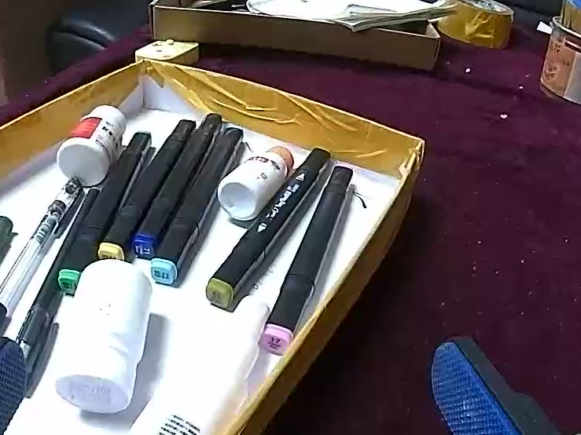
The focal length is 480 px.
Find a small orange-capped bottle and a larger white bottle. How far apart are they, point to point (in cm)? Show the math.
Small orange-capped bottle: at (257, 177), depth: about 26.2 cm
Larger white bottle: at (108, 334), depth: about 17.5 cm
Offset in the image plane: about 8.9 cm
Depth offset = 26.2 - 17.5 = 8.7 cm
Distance = sqrt(offset in the image plane^2 + depth offset^2) = sqrt(8.9^2 + 8.7^2) = 12.4 cm
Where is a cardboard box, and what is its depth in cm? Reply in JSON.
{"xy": [300, 27], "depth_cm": 44.7}
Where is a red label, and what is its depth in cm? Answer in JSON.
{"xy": [89, 128], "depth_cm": 29.1}
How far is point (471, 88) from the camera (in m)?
0.435
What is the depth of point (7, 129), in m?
0.285
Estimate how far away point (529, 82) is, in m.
0.458
